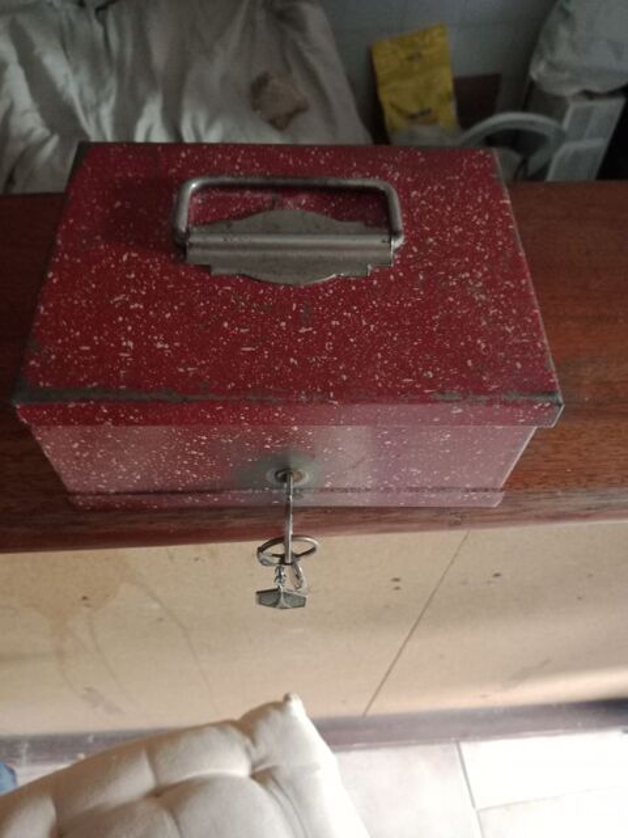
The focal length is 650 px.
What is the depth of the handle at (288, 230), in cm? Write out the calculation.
Edge pixels: (173, 229), (404, 233)
True span ≈ 10.4 cm
Span in pixels = √((404 - 173)² + (233 - 229)²) = 231 px
Distance = focal length · true span / span in pixels = 650 · 10.4 / 231 = 29.3 cm
